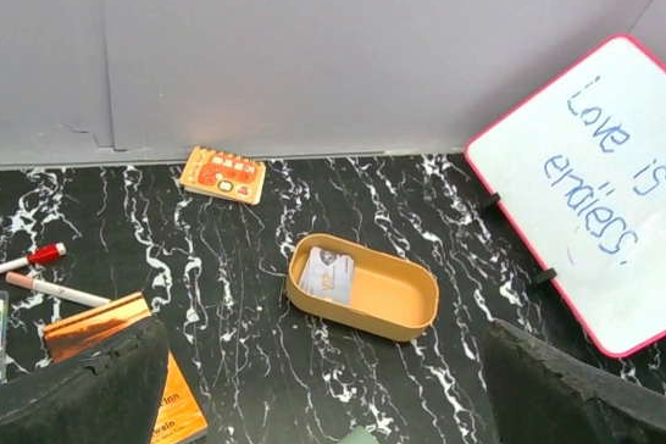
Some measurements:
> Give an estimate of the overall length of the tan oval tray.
19.3 centimetres
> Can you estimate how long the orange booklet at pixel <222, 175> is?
11.2 centimetres
